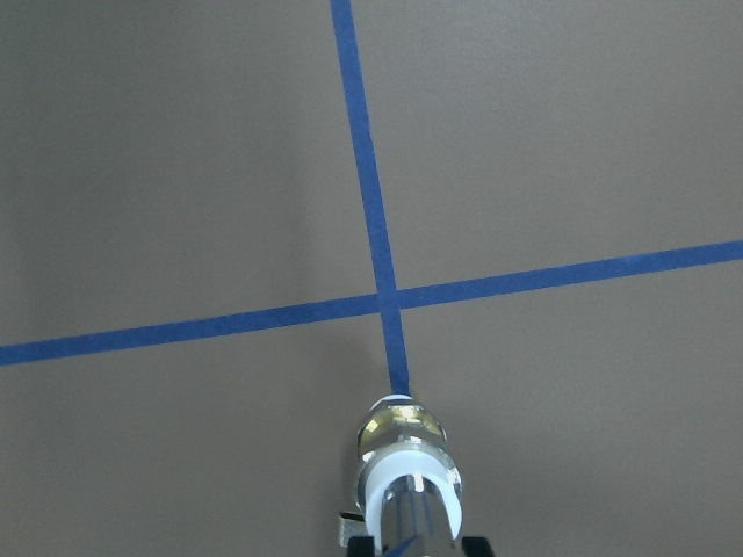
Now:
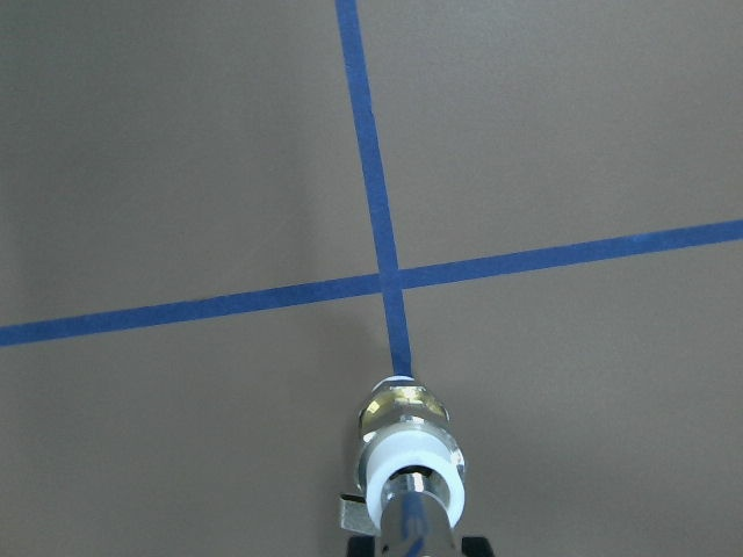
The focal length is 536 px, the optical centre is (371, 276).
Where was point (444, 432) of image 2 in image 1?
[441, 451]
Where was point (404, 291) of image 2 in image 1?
[402, 311]
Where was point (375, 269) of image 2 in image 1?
[374, 290]
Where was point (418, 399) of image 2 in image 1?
[416, 418]
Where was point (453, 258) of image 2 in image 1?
[449, 278]
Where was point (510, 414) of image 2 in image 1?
[506, 432]
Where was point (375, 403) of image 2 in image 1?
[374, 422]
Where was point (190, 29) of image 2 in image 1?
[195, 57]
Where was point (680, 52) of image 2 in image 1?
[668, 80]
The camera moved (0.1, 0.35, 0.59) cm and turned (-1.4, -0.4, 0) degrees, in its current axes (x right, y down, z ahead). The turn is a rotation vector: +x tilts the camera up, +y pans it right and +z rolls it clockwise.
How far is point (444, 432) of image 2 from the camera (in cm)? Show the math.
Match in image 1: (441, 451)
Lens distortion: small
Corrected for the turn = (441, 451) rotated by (1.4, 0.4, 0) degrees = (444, 437)
Parallax in y = 437 - 432 = 5 px, too small to triangulate
Depth: about 21.7 cm
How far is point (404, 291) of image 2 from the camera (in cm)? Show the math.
Match in image 1: (402, 311)
Lens distortion: small
Corrected for the turn = (402, 311) rotated by (1.4, 0.4, 0) degrees = (406, 298)
Parallax in y = 298 - 291 = 7 px, too small to triangulate
Depth: about 26.7 cm
